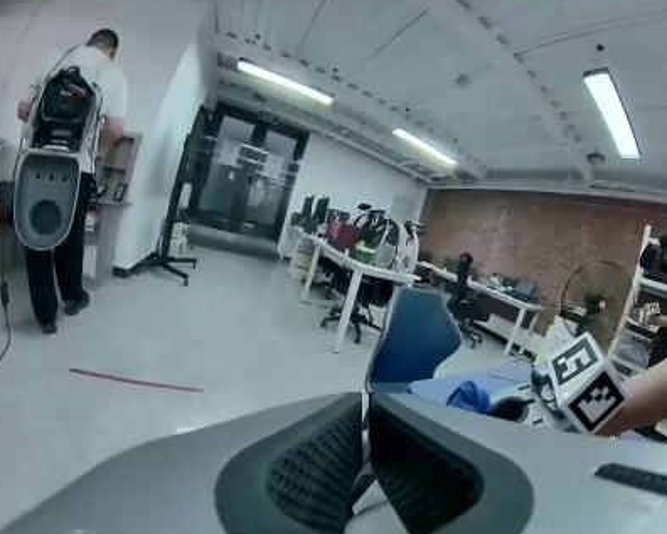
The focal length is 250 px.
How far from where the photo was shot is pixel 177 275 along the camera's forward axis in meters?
2.764

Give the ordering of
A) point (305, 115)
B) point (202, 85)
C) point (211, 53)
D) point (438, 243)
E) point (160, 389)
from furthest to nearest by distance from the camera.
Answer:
point (438, 243)
point (305, 115)
point (202, 85)
point (211, 53)
point (160, 389)

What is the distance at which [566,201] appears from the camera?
2932 mm

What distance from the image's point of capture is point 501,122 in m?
2.681

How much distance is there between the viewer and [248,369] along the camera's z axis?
1561mm

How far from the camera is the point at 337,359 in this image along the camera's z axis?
1.980 meters

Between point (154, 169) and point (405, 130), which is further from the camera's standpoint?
point (405, 130)

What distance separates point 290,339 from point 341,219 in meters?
1.563

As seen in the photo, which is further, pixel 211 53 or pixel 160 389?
pixel 211 53

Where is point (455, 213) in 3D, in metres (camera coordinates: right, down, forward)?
(2.567, -1.162, 4.960)

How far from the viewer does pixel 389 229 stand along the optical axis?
1.977 m

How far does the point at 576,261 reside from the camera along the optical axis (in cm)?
269.2

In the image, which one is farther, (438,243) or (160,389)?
(438,243)

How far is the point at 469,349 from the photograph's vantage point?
290.5 centimetres

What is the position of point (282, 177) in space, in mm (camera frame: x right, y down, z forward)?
(-1050, -1790, 4991)

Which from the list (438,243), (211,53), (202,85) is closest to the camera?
(211,53)

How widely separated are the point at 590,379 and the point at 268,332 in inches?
85.58

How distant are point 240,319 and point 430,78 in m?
3.331

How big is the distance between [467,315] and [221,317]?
3.045 m

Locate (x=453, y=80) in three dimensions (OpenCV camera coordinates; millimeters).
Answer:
(1318, -2164, 2337)

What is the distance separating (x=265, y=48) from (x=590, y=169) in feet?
15.367

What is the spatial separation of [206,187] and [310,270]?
3102 mm

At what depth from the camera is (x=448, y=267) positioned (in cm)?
484.2
